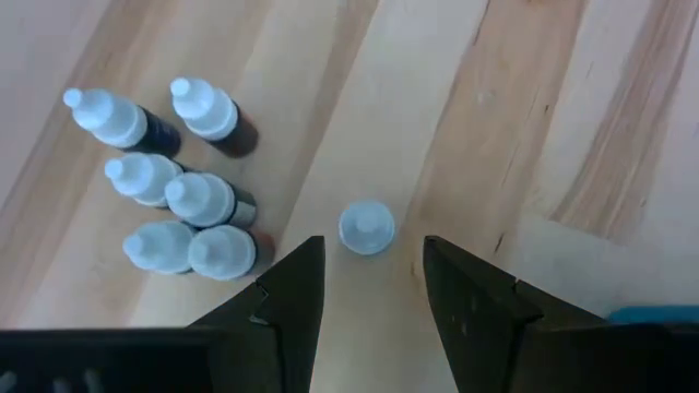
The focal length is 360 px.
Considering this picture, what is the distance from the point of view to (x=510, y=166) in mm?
144

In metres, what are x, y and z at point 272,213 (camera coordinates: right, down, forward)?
(-0.031, 0.007, 0.148)

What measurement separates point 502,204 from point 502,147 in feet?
0.078

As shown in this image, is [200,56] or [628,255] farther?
[200,56]

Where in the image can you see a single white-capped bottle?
(365, 227)

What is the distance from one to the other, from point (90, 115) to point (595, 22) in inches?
7.94

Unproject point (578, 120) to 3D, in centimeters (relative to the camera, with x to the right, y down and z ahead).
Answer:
(9.5, -3.1, 14.6)

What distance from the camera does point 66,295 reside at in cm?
14.8

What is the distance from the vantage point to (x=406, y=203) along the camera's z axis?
0.145m

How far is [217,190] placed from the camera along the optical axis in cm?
11.5

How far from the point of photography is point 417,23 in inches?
6.25

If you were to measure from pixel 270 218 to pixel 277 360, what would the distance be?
0.310 ft

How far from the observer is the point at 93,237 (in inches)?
5.96

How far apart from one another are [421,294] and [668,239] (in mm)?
97

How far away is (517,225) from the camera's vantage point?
140mm

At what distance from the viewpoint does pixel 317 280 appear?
0.293 ft
